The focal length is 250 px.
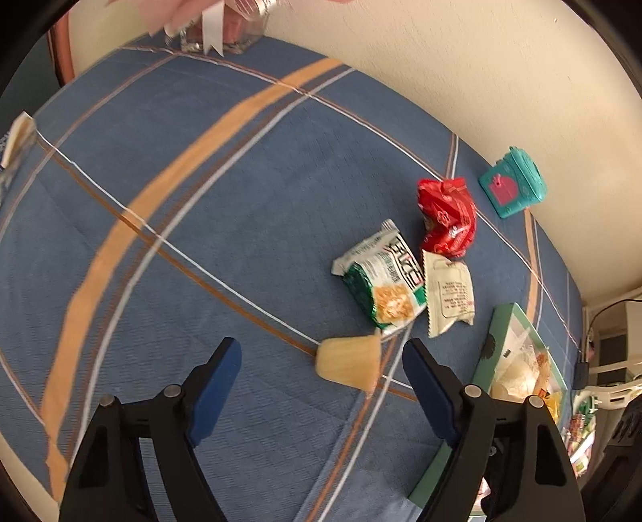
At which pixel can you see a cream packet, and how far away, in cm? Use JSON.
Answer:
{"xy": [449, 297], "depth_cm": 17.2}

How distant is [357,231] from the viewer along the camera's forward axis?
0.198 meters

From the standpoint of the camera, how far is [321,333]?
0.169 metres

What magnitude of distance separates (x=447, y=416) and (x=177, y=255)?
176 mm

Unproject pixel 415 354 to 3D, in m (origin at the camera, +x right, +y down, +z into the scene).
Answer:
(0.041, 0.033, 0.096)

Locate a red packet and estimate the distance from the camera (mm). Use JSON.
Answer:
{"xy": [447, 219], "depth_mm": 183}

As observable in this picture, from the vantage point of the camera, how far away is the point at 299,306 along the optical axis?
169 mm

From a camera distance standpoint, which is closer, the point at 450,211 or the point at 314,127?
the point at 450,211

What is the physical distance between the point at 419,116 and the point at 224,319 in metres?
0.370

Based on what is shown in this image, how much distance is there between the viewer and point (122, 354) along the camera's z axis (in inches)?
4.77

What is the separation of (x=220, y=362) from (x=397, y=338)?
14.2cm

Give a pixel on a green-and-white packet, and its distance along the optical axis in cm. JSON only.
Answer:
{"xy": [384, 281], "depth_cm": 16.6}

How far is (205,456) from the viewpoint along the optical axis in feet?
0.392

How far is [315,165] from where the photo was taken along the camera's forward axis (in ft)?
0.670

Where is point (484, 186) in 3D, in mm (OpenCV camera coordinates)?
(241, -131, 287)

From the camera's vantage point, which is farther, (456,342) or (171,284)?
(456,342)

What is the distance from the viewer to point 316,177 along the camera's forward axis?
0.658ft

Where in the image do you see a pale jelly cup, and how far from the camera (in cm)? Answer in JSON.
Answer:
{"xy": [349, 363], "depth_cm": 13.5}

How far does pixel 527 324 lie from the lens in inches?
8.34

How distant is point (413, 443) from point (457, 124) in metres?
0.467
